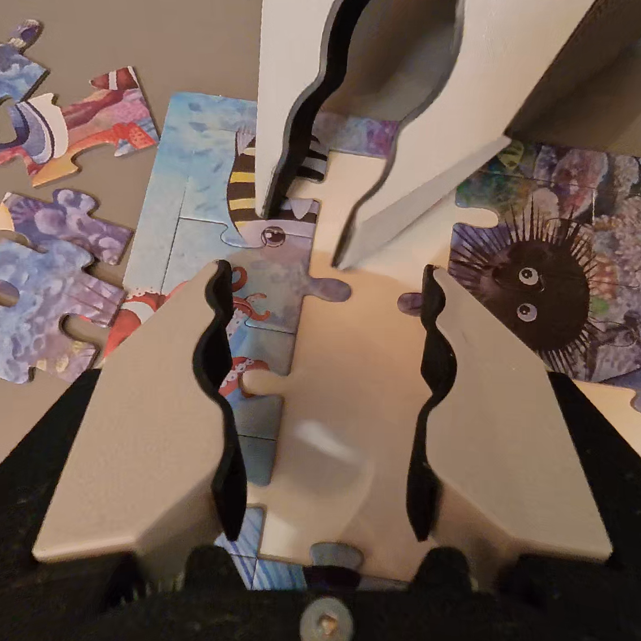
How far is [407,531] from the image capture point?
138 mm

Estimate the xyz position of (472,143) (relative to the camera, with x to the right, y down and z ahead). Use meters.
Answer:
(0.038, -0.044, 0.110)

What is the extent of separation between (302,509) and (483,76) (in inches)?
5.01

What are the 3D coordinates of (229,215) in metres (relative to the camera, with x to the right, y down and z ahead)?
(-0.031, -0.037, 0.159)

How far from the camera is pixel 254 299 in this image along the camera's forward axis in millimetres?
153

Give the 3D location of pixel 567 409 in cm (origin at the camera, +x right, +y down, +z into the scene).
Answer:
(4.6, 1.6, 8.2)

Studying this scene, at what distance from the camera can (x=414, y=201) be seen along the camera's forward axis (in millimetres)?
125

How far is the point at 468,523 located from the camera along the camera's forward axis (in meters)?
0.07

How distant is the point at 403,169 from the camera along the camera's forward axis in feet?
0.39

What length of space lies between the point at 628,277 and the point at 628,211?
0.080 ft

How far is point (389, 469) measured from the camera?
141 mm

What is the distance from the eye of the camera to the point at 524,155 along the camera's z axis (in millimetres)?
161

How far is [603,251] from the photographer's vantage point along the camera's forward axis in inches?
6.01

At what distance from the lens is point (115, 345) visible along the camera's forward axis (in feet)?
0.50
